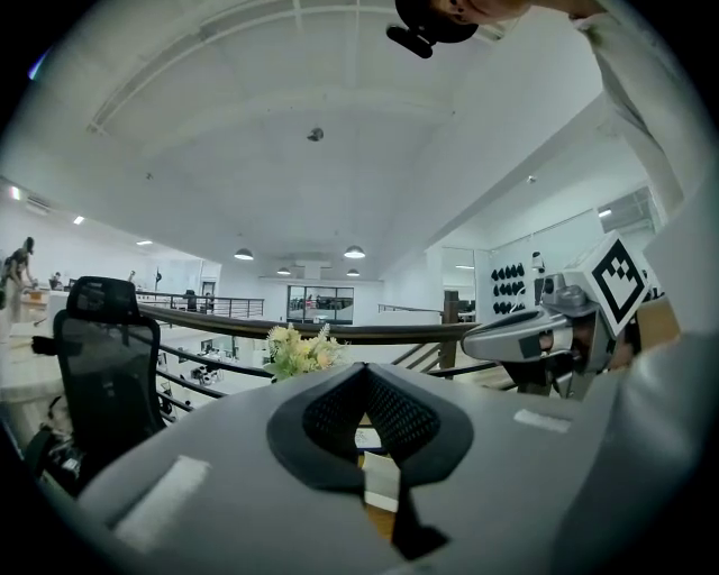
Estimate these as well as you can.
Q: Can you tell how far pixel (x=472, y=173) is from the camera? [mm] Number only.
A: 1443
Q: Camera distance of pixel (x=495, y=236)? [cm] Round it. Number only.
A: 307
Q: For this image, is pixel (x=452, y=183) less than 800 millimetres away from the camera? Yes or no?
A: No
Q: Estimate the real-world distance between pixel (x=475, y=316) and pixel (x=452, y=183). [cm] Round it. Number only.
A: 285
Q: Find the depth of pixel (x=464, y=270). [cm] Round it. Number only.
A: 343
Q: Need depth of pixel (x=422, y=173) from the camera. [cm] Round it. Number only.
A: 265
